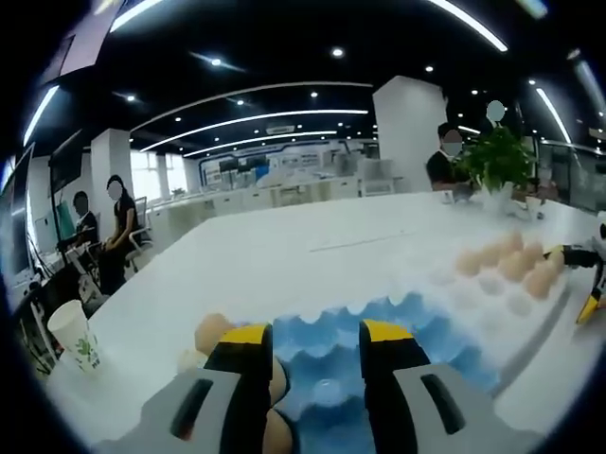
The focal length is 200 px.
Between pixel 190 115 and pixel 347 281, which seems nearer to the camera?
pixel 347 281

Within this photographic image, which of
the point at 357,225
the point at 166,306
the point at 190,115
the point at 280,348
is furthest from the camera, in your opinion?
the point at 190,115

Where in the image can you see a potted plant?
(497,161)

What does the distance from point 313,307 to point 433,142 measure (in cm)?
354.8

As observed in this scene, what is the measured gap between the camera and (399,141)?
2.966m

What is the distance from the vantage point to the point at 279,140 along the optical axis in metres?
4.730

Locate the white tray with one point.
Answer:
[530,308]

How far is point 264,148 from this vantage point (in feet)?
15.612

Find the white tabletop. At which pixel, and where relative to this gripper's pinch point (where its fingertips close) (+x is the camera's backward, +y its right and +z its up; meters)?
[312, 251], offset (-0.298, 0.006, 0.008)

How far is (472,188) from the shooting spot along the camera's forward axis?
2.324 feet

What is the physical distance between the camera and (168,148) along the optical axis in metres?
4.437

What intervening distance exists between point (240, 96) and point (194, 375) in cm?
465.7

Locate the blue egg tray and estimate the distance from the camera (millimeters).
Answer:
(426, 326), 145 millimeters

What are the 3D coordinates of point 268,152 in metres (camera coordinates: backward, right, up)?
(-4.777, -1.089, 1.993)

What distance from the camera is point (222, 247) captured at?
1.655ft

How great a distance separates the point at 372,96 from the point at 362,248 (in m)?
4.336

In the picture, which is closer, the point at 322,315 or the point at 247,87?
the point at 322,315

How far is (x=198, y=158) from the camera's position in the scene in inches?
188.12

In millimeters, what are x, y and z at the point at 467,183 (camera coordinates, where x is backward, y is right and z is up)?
(-704, 722, 222)

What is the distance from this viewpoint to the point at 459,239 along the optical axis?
37.1cm

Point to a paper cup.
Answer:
[74, 331]

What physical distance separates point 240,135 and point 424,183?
4442 mm
